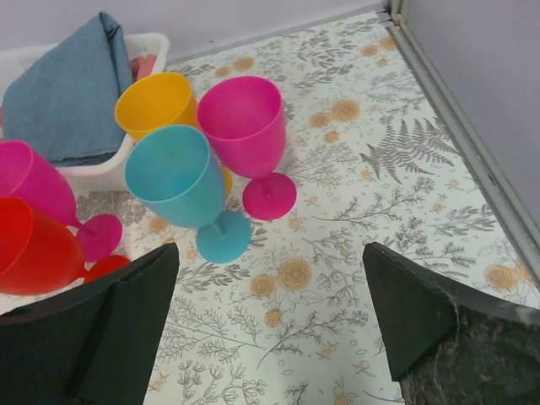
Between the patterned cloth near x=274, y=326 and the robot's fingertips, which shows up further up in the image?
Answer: The robot's fingertips.
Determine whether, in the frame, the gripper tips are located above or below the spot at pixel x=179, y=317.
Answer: Above.
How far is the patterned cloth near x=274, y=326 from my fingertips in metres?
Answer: 0.248 m.
